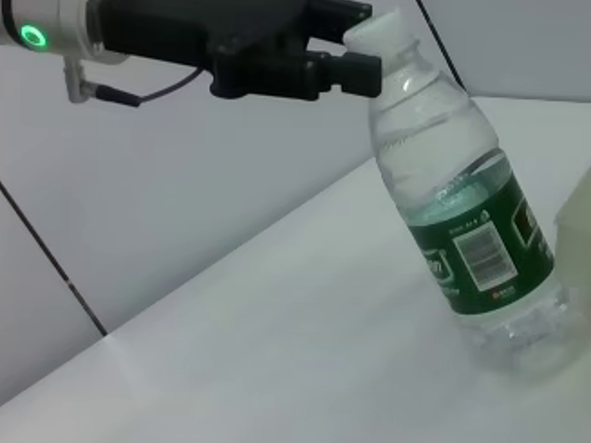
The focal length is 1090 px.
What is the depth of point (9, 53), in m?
0.894
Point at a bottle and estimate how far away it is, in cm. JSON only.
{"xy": [447, 170], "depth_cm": 52.4}
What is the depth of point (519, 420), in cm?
53.6
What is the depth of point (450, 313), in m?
0.671
